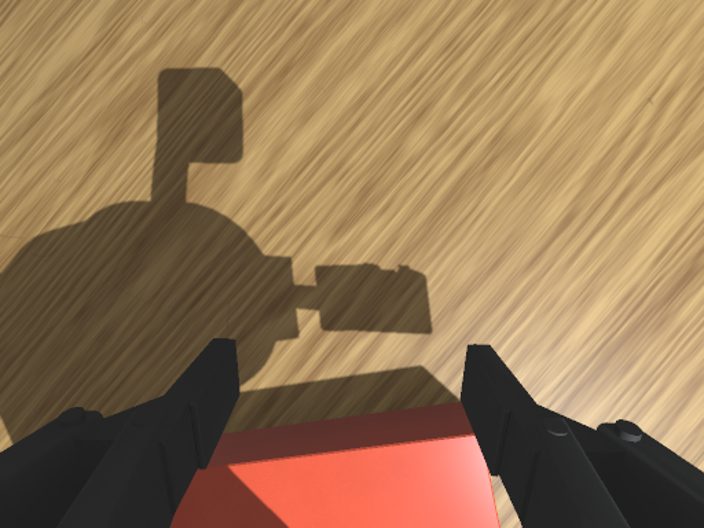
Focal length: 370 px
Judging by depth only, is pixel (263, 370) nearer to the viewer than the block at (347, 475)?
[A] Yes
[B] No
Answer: B
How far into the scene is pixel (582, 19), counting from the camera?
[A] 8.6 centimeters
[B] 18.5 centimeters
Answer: B
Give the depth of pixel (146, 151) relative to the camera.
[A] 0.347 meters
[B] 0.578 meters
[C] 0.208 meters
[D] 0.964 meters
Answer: C
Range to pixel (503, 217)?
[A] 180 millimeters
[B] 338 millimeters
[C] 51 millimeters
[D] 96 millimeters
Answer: A
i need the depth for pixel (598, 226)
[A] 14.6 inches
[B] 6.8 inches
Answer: B
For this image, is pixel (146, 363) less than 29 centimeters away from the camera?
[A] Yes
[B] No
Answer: A
